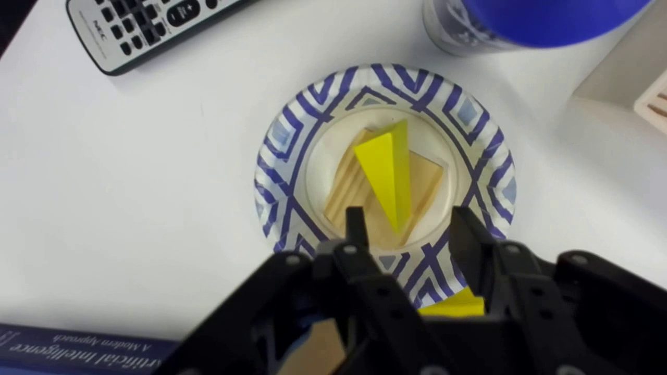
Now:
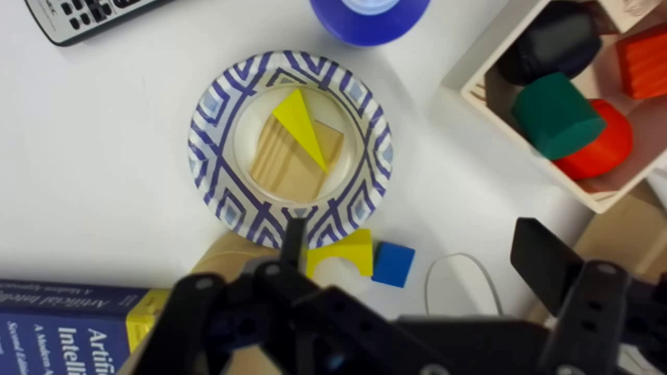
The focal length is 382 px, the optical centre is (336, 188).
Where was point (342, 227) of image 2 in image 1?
[446, 284]
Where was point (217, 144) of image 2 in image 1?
[287, 182]
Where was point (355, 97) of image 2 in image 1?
[466, 119]
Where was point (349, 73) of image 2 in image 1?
[458, 88]
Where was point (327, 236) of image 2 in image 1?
[427, 296]
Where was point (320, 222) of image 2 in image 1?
[416, 275]
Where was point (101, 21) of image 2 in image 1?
[154, 43]
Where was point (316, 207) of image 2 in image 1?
[407, 255]
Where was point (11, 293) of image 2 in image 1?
[67, 349]
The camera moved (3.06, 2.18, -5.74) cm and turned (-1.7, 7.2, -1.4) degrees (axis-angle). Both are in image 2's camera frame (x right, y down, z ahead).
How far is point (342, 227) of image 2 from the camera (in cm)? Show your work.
In image 1: (446, 284)
Lens distortion: small
With the camera's turn undone = (446, 284) rotated by (1.7, -7.2, 1.4) degrees = (393, 272)
Shift in x = 393 - 342 = 51 px
Pixels from centre = 393 - 336 = 57 px
Depth = (focal length × move right - pixels from centre × move ahead) / shift = (382 × 3.06 - 57 × (-5.74)) / 51 = (1168.92 - (-327.18)) / 51 = 1496.1 / 51 = 29.3 cm
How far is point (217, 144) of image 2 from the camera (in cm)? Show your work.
In image 1: (287, 182)
Lens distortion: small
With the camera's turn undone = (287, 182) rotated by (1.7, -7.2, 1.4) degrees = (237, 169)
Shift in y = 169 - 144 = 25 px
Pixels from centre = 169 - 188 = -19 px
Depth = (focal length × move down - pixels from centre × move ahead) / shift = (382 × 2.18 - (-19) × (-5.74)) / 25 = (832.76 - 109.06) / 25 = 723.7 / 25 = 28.9 cm
